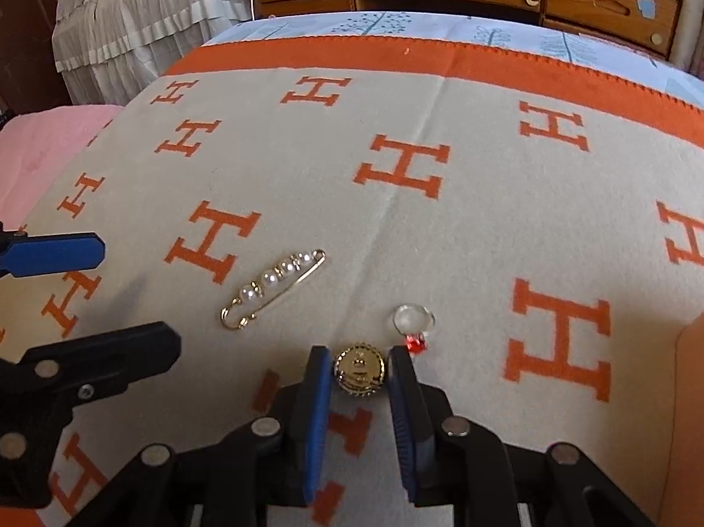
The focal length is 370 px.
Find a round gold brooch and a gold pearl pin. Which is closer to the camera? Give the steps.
Round gold brooch: at (360, 370), depth ≈ 12.4 cm
Gold pearl pin: at (274, 288), depth ≈ 15.7 cm
Comparison: 12.4 < 15.7
Closer: round gold brooch
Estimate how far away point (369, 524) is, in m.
0.098
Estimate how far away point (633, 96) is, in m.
0.218
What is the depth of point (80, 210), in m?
0.225
